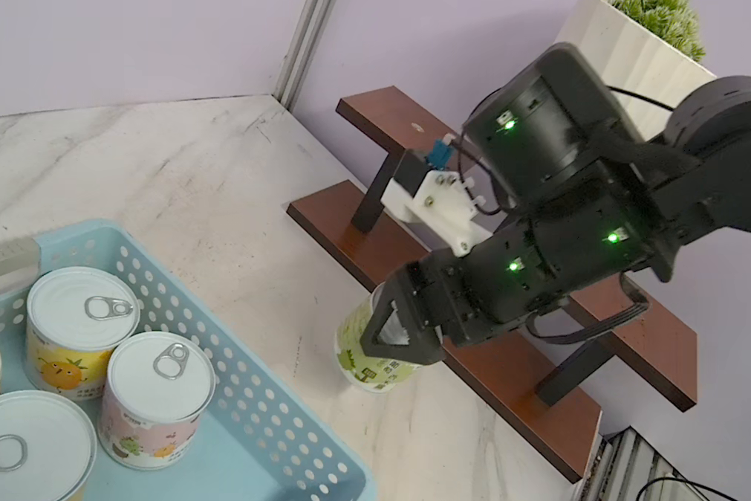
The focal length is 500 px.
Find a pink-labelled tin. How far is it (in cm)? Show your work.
Pixel: (157, 396)
Opposite edges: (106, 389), (202, 411)
Span in pixels = √((202 − 106)² + (411 − 389)²) = 98 px
Real span ≈ 6.5 cm
Distance = focal length × real span ÷ span in pixels = 500 × 6.5 ÷ 98 = 33.2 cm
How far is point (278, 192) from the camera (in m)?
0.693
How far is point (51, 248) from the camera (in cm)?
37.0
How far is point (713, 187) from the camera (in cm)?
24.5
